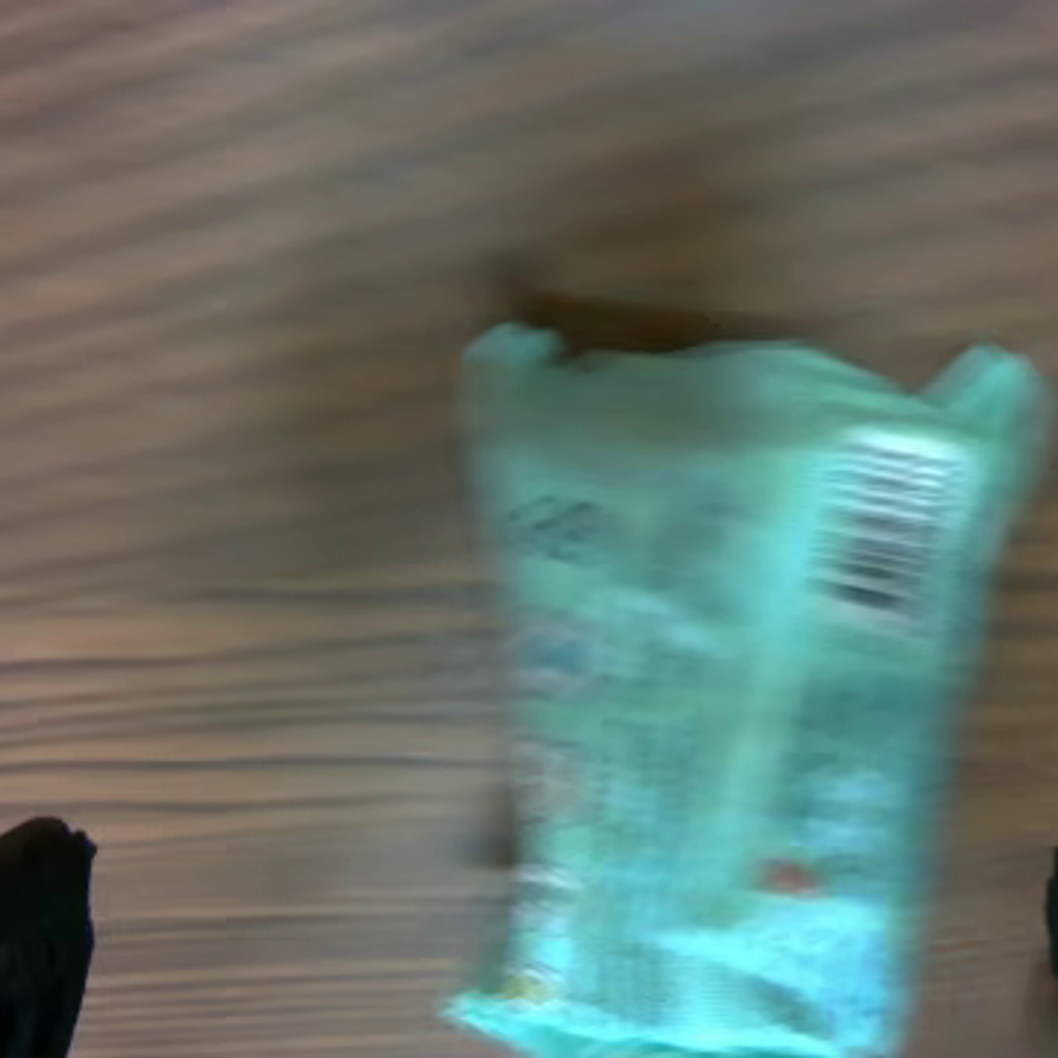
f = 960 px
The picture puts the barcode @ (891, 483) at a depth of 14 cm.
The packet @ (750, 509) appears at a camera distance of 14 cm.
